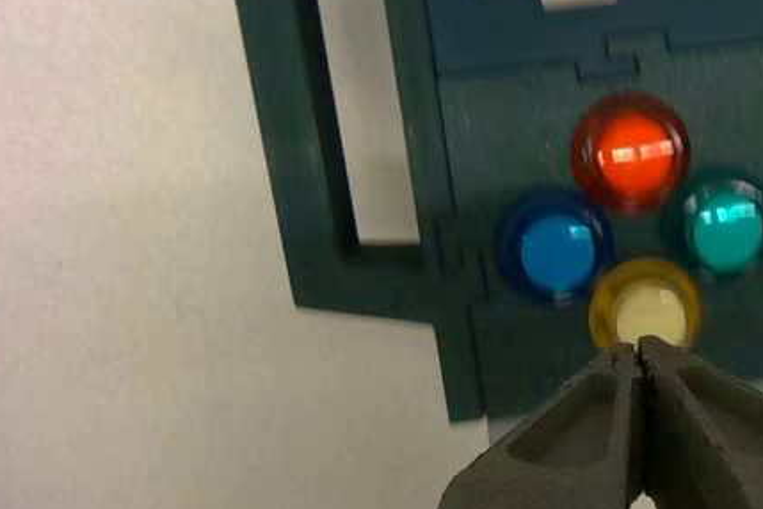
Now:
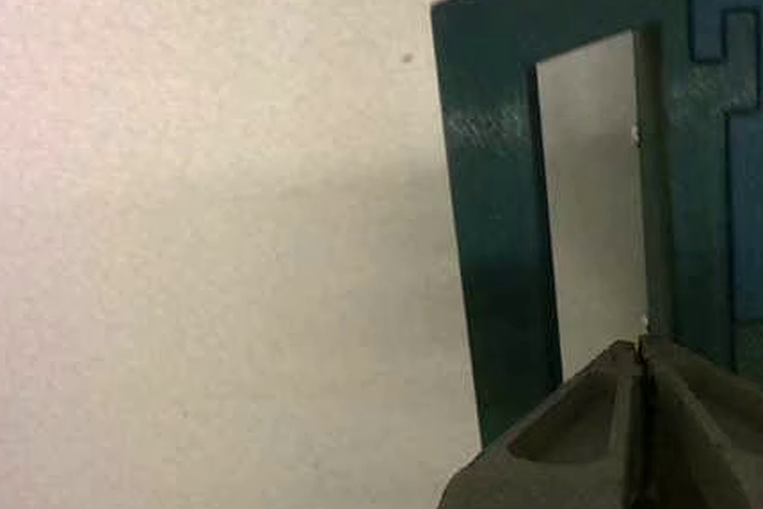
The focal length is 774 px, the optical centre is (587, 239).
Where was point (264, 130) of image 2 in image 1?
[116, 17]
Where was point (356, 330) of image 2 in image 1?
[203, 182]
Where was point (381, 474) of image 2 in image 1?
[232, 306]
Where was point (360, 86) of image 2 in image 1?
out of view
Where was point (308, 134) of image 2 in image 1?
[154, 19]
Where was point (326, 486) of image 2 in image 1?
[186, 320]
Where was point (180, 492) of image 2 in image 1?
[59, 334]
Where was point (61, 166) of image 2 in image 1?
out of view
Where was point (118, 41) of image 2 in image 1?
out of view
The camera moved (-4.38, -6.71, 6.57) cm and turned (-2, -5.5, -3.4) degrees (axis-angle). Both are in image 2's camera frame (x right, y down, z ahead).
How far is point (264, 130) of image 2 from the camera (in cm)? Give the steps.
Match in image 1: (116, 17)
Lens distortion: small
With the camera's turn undone = (116, 17) rotated by (2, 5.5, 3.4) degrees = (222, -25)
Shift in y = -25 - 130 = -155 px
Pixels from centre = -25 - 239 = -264 px
Depth = (focal length × move down - pixels from centre × move ahead) / shift = (774 × (-6.71) - (-264) × 6.57) / (-155) = (-5193.54 - (-1734.48)) / (-155) = -3459.06 / (-155) = 22.3 cm
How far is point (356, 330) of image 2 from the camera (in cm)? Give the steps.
Match in image 1: (203, 182)
Lens distortion: small
With the camera's turn undone = (203, 182) rotated by (2, 5.5, 3.4) degrees = (295, 138)
Shift in y = 138 - 330 = -192 px
Pixels from centre = 138 - 239 = -101 px
Depth = (focal length × move down - pixels from centre × move ahead) / shift = (774 × (-6.71) - (-101) × 6.57) / (-192) = (-5193.54 - (-663.57)) / (-192) = -4529.97 / (-192) = 23.6 cm
